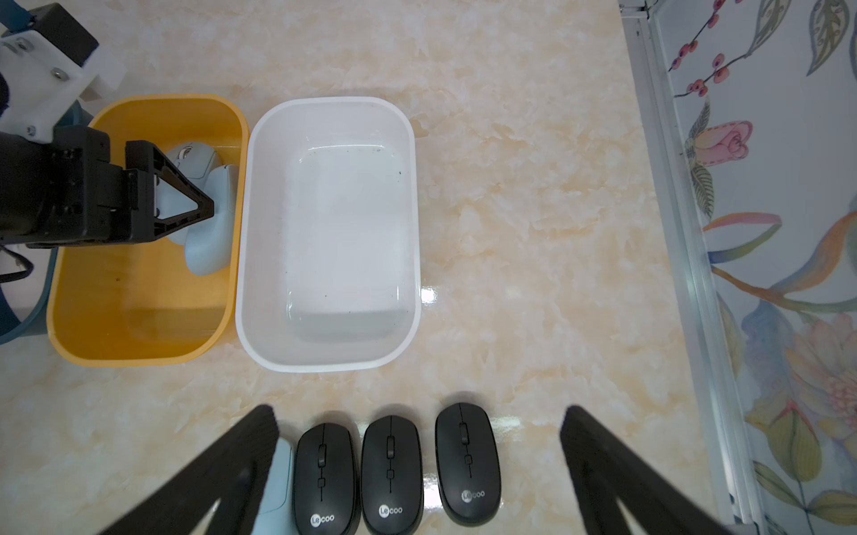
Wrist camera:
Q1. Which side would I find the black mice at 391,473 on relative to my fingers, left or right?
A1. left

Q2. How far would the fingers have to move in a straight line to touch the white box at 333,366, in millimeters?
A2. 177 mm

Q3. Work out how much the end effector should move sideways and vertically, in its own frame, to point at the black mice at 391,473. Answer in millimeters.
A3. left 26 mm, then down 196 mm

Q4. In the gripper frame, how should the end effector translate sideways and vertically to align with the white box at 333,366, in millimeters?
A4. left 74 mm, then down 102 mm

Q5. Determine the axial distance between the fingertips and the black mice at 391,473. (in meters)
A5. 0.098 m

